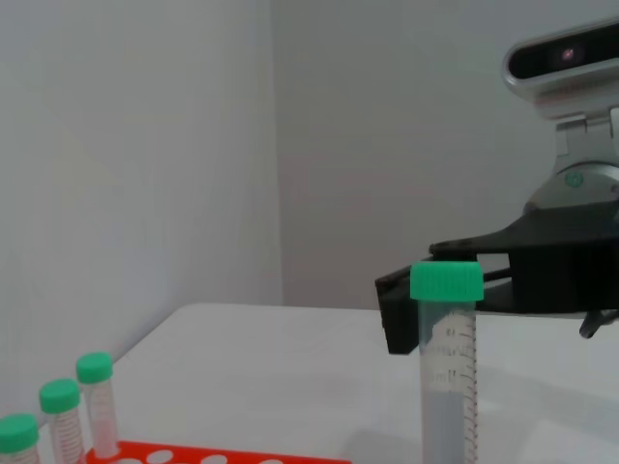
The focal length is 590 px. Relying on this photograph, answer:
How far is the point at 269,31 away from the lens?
993mm

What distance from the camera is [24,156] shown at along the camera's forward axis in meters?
0.48

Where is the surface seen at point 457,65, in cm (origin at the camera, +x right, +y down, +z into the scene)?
(24.3, -26.7, 93.3)

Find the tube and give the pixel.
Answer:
(447,388)

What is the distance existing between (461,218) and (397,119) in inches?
7.84

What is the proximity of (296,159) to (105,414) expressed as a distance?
73.6 centimetres

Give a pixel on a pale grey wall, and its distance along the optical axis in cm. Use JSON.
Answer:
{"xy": [387, 145], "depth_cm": 99.4}

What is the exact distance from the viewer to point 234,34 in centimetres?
86.1

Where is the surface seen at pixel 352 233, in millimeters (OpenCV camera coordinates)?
(88, -2, 1050)

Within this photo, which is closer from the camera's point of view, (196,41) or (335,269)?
(196,41)

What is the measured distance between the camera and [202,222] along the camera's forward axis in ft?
2.59

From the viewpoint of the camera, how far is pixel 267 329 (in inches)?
26.42

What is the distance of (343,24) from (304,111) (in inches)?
6.08

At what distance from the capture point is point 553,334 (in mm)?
642

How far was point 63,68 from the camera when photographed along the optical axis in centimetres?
52.5

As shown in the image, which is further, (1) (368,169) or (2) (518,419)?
(1) (368,169)

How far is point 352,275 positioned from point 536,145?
375 millimetres

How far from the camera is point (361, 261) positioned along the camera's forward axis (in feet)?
3.47

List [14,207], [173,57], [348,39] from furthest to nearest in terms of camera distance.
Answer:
[348,39] → [173,57] → [14,207]
